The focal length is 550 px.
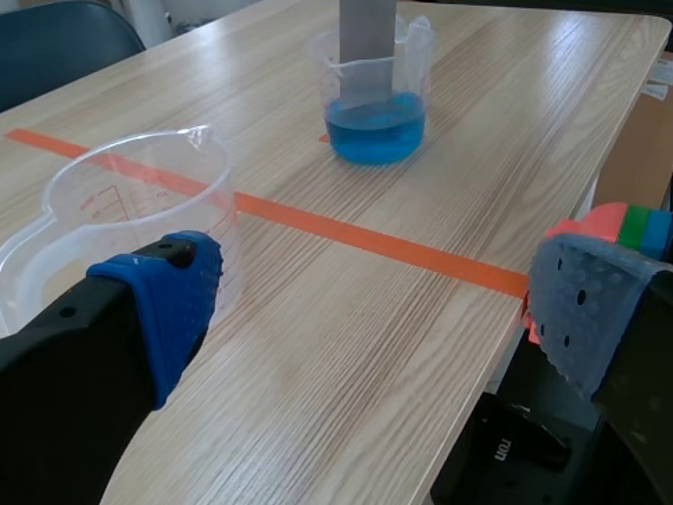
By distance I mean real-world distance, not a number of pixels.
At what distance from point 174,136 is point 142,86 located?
1.245 ft

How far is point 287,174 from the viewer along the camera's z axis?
0.43 m

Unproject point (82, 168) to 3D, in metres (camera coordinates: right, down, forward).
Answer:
(-0.134, -0.044, 0.285)

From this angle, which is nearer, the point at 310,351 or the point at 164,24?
the point at 310,351

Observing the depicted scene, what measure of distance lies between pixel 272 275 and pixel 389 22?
0.647 feet

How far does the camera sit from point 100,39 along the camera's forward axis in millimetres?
729

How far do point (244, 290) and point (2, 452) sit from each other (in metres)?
0.26

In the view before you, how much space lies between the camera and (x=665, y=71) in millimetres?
718

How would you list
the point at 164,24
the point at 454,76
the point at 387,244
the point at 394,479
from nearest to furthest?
the point at 394,479 < the point at 387,244 < the point at 454,76 < the point at 164,24

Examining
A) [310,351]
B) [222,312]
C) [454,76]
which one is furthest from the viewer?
[454,76]

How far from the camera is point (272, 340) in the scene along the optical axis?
287mm

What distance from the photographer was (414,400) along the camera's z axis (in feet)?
0.82

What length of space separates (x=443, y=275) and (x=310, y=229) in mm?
97

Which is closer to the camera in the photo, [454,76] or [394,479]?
[394,479]

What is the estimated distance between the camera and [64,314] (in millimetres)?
87

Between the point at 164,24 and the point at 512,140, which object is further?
the point at 164,24

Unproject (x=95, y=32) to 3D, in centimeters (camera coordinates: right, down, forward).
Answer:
(-32.5, -29.6, 72.8)

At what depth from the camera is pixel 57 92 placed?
25.22 inches

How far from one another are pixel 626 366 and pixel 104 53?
78.6 cm

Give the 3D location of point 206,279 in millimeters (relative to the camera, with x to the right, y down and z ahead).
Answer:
(-28, 6, 118)

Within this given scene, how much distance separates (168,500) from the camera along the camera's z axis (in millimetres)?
219

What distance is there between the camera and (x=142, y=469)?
0.758ft

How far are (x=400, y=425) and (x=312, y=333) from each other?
0.236 ft
